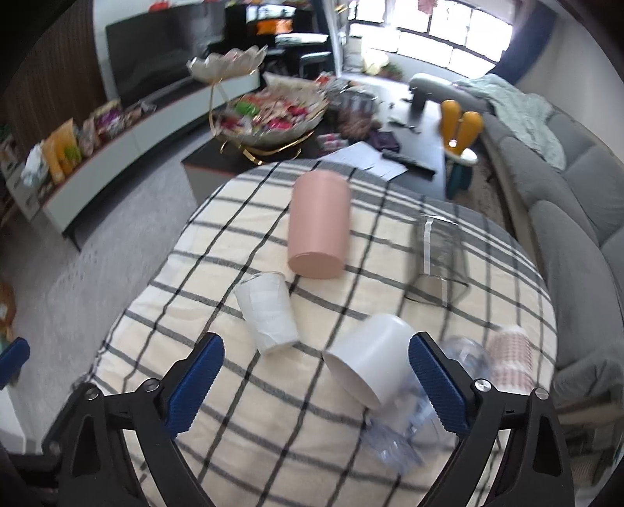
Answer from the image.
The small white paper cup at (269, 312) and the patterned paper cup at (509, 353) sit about 9.4 inches from each other.
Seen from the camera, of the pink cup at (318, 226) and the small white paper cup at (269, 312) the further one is the pink cup.
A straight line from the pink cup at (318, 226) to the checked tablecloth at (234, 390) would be 7.0 inches long.
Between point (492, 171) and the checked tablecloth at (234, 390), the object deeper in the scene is point (492, 171).
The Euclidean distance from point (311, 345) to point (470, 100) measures 92.9 inches.
